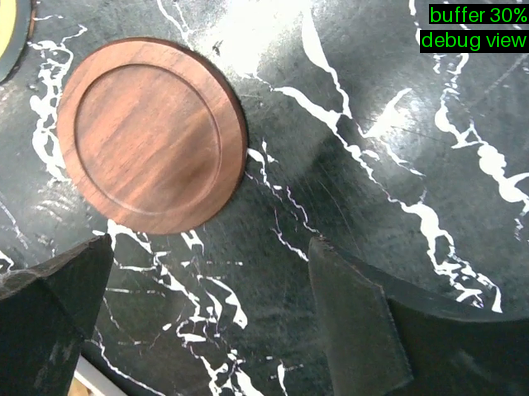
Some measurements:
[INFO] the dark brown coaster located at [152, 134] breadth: 0.088 metres
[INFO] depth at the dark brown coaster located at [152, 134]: 0.161 metres
